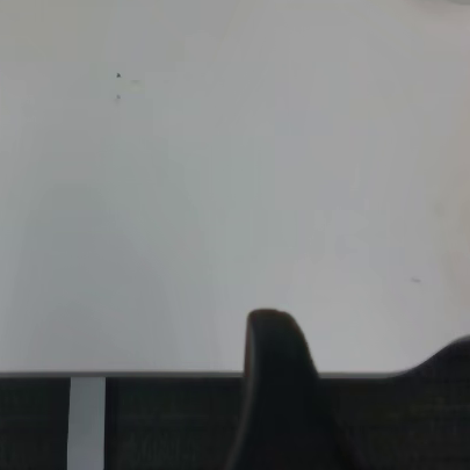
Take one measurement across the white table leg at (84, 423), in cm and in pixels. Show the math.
Actual size ≈ 6.4 cm
Edge pixels: (69, 423), (105, 424)
Apparent size = sqrt((105 - 69)^2 + (424 - 423)^2) = 36 px
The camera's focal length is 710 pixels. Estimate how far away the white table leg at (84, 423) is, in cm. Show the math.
Distance = focal length * actual size / apparent size = 710 * 6.4 / 36 = 126.2 cm
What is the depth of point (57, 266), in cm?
51.5
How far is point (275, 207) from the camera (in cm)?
52.6
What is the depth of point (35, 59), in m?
0.594
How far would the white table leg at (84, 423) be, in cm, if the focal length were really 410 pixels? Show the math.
Distance = focal length * actual size / apparent size = 410 * 6.4 / 36 = 72.9 cm
